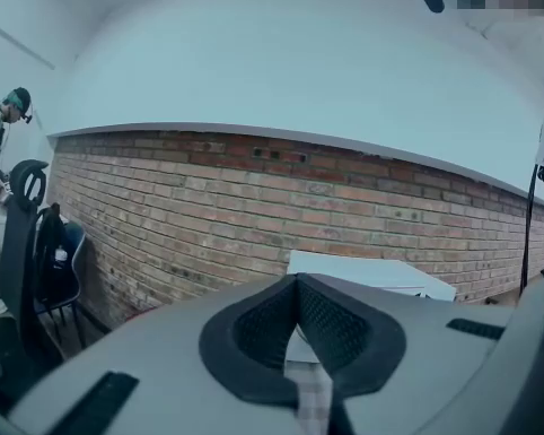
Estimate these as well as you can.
Note to self: check how much farther the point at (213, 257) is from the camera than the point at (290, 304). (Unit: mm) Tell me briefly.
641 mm behind.

Quick one: depth of the point at (134, 192) in mm? Tell me briefly.
Close to 808 mm.

Which of these is closer to the viewer: the point at (386, 71) or the point at (168, 276)? Answer in a sentence.
That's the point at (386, 71).

How far does the camera sit from the point at (198, 260) in mm? Answer in a sentence.
That's 757 mm.

If I drew a straight line from the point at (134, 192) to the point at (168, 276), how long would it be in mm? Answer in a sentence.
My estimate is 478 mm.

Find the depth of the point at (205, 46). (Unit: mm) Answer in a sentence.
I'd estimate 574 mm.

distance from the point at (386, 71) to the point at (290, 304) in mm? Answer in a sentence.
I'd say 901 mm.

